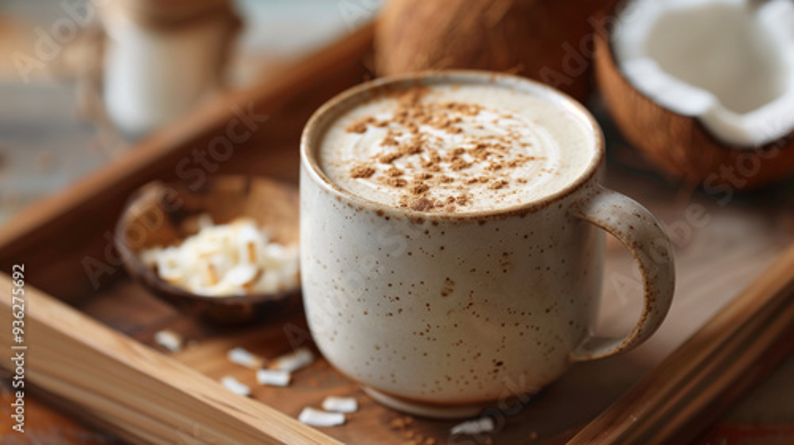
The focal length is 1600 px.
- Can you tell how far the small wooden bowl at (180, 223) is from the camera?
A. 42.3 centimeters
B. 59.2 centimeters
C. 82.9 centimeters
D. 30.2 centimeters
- B. 59.2 centimeters
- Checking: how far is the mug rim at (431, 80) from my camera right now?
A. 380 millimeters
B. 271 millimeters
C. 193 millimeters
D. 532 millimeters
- D. 532 millimeters
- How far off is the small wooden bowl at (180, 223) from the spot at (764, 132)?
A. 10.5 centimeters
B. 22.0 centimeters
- B. 22.0 centimeters
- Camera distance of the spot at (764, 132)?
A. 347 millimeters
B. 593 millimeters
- B. 593 millimeters
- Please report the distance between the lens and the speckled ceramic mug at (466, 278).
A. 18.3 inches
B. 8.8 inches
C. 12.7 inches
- A. 18.3 inches
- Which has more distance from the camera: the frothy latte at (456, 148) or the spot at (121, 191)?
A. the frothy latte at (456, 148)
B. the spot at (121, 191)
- B. the spot at (121, 191)
